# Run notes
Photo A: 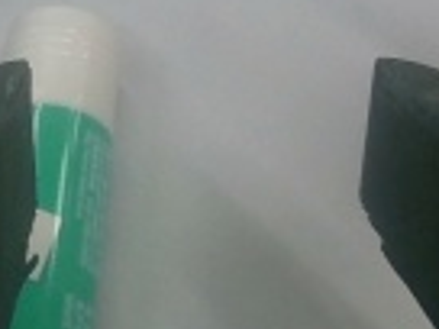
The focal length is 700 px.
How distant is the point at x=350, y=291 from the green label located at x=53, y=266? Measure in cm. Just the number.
6

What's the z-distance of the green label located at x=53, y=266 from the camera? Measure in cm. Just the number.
12

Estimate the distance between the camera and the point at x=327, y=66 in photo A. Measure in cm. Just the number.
16

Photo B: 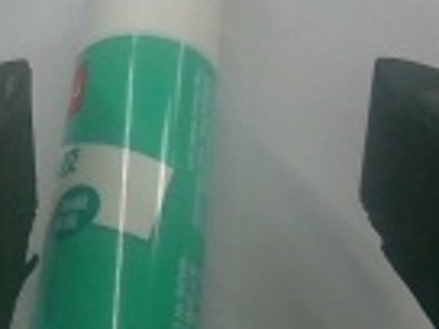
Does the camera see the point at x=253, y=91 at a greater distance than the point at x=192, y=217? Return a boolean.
true

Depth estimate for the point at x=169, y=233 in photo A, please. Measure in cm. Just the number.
14

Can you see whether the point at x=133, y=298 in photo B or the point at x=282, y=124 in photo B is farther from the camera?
point at x=282, y=124 in photo B

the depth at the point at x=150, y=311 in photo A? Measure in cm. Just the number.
14

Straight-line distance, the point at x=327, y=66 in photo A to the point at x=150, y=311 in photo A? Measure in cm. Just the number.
7

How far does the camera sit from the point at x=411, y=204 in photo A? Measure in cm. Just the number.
9

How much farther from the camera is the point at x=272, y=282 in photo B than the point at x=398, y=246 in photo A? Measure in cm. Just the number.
2

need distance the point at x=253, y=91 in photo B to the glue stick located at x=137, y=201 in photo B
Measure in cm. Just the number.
4

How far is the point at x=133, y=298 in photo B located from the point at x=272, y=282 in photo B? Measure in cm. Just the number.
3

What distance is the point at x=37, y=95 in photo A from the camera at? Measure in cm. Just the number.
13

